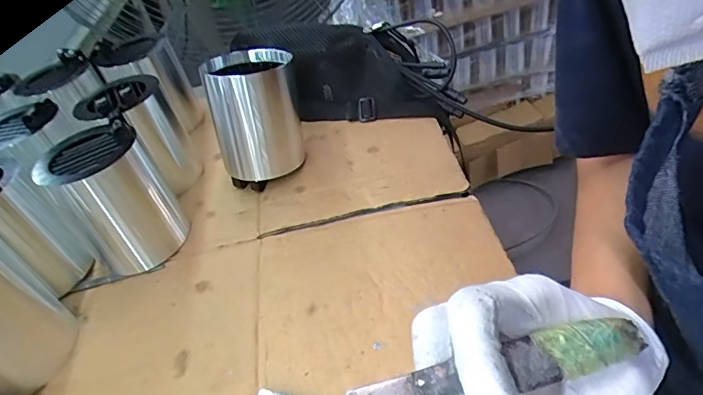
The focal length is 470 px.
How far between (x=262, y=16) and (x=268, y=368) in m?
0.938

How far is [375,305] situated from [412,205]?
0.380 feet

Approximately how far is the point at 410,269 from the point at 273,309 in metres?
0.115

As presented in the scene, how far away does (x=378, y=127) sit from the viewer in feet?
1.781

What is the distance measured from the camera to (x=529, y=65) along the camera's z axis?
172.0 cm

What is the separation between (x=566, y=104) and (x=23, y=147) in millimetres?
475

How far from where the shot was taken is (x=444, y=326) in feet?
0.687

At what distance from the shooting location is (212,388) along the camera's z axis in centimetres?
33.3

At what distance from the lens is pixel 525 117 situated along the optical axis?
1780mm

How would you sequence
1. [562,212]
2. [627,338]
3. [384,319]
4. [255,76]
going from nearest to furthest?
[627,338] → [384,319] → [255,76] → [562,212]

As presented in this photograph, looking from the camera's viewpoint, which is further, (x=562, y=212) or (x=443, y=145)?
(x=562, y=212)

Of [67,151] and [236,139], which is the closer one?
[67,151]

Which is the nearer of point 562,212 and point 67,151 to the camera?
point 67,151

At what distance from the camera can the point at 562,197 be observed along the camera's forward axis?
144.5cm

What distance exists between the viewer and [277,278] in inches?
15.70

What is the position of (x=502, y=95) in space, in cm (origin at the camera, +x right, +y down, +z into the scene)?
(56.5, -38.3, 174.6)

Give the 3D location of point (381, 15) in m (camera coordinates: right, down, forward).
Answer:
(0.098, -0.590, 1.510)

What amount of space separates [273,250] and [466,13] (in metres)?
1.401

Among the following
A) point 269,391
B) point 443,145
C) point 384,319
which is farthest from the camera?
point 443,145

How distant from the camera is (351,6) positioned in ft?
4.992

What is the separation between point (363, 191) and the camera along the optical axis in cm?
45.9

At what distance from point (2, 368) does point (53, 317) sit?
4.8 centimetres

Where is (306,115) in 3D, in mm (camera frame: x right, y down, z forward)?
(-56, -104, 589)
